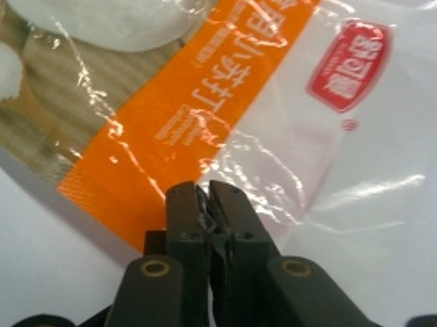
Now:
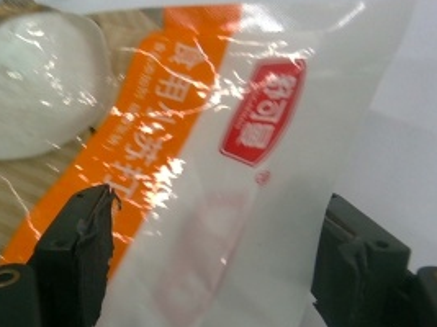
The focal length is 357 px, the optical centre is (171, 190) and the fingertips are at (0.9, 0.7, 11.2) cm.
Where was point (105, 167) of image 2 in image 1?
[193, 80]
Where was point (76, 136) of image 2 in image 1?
[165, 44]
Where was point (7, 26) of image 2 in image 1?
out of view
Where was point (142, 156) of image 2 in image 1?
[229, 78]
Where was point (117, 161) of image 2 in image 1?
[204, 77]
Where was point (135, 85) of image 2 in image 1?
[226, 12]
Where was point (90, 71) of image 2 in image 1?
out of view
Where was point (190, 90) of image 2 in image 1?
[281, 30]
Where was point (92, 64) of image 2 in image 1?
out of view
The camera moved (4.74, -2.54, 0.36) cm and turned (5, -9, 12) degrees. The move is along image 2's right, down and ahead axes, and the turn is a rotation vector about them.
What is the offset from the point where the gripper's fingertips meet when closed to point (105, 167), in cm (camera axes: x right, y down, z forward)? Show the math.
Same point in image 1: (193, 80)
Lens distortion: small
Corrected for the turn = (193, 80) rotated by (-5, 9, -12) degrees = (228, 104)
Shift in x = 228 - 105 = 123 px
Pixels from centre = 228 - 171 = 57 px
Depth = (focal length * move right - pixels from centre * move ahead) / shift = (357 * 4.74 - 57 * 0.36) / 123 = (1692.18 - 20.52) / 123 = 1671.66 / 123 = 13.6 cm
Right of the camera = (x - centre x) * depth / focal length = (105 - 171) * 13.6 / 357 = -2.5 cm
Down from the camera = (y - centre y) * depth / focal length = (167 - 190) * 13.6 / 357 = -0.9 cm
From the fingertips = (right, down, depth) - fingertips = (-2.5, -0.9, 13.6) - (0.9, 0.7, 11.2) = (-3.4, -1.6, 2.4) cm
Between the fingers? no
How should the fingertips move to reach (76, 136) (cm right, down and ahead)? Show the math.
Same point in image 1: (165, 44)
Lens distortion: small
Corrected for the turn = (165, 44) rotated by (-5, 9, -12) degrees = (194, 77)
Shift in x = 194 - 76 = 118 px
Pixels from centre = 194 - 171 = 23 px
Depth = (focal length * move right - pixels from centre * move ahead) / shift = (357 * 4.74 - 23 * 0.36) / 118 = (1692.18 - 8.28) / 118 = 1683.9 / 118 = 14.3 cm
Right of the camera = (x - centre x) * depth / focal length = (76 - 171) * 14.3 / 357 = -3.8 cm
Down from the camera = (y - centre y) * depth / focal length = (136 - 190) * 14.3 / 357 = -2.2 cm
From the fingertips = (right, down, depth) - fingertips = (-3.8, -2.2, 14.3) - (0.9, 0.7, 11.2) = (-4.7, -2.9, 3.1) cm
Between the fingers? no
